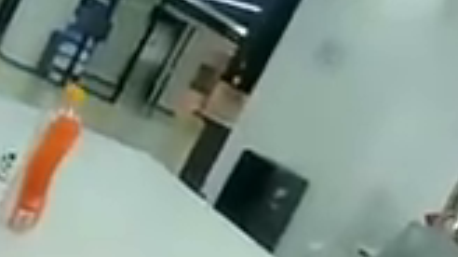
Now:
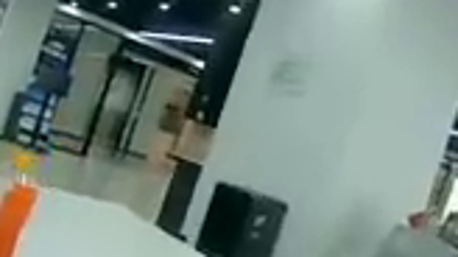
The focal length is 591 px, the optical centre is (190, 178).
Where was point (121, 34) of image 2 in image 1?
out of view
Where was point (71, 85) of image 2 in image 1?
[110, 31]
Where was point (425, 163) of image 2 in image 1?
[450, 165]
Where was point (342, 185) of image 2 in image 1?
[366, 173]
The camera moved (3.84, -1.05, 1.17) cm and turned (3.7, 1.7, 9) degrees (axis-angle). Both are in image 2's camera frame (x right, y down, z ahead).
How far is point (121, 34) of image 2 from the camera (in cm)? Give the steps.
In image 1: out of view, so can't triangulate
Depth ≈ 548.7 cm
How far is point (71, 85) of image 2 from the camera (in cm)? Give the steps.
In image 1: (110, 31)
Lens distortion: small
Without the rotation = (110, 31) rotated by (-3.7, -1.7, -9) degrees = (74, 86)
Parallax in x = 74 − 71 = 3 px, too small to triangulate
Depth ≈ 551.9 cm
